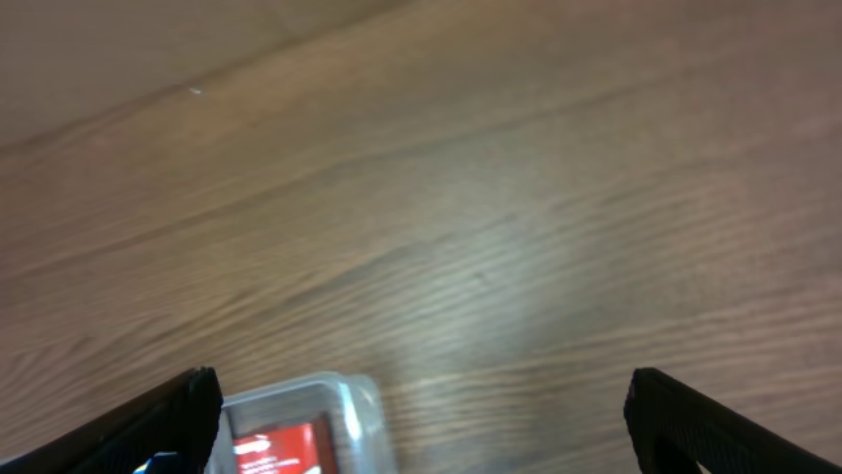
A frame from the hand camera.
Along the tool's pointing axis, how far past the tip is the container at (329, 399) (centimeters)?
21.2cm
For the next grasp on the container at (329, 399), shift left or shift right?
Left
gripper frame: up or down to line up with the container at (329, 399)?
Down
